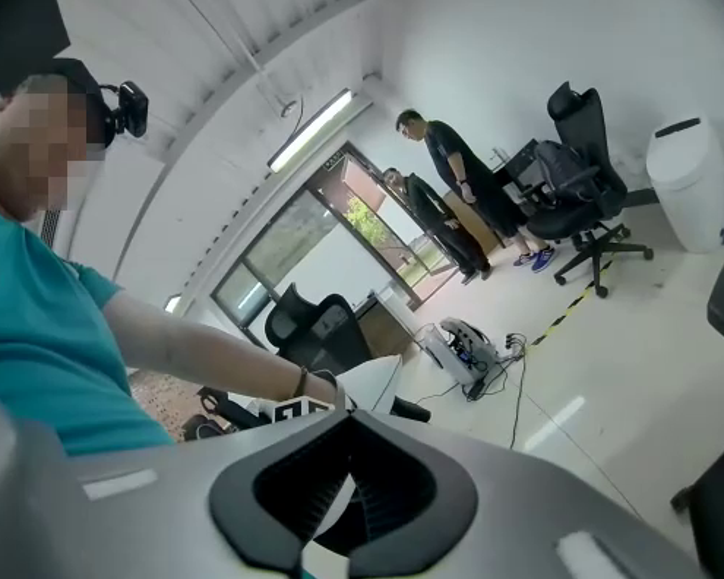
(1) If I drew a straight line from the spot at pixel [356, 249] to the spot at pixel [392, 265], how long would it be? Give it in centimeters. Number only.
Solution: 63
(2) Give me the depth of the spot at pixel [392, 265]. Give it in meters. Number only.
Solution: 3.48
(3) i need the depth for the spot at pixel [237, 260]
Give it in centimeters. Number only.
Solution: 351
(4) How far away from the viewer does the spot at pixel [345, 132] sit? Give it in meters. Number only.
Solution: 3.07
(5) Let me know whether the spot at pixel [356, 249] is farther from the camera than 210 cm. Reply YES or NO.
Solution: YES
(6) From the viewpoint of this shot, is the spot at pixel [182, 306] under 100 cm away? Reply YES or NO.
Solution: NO
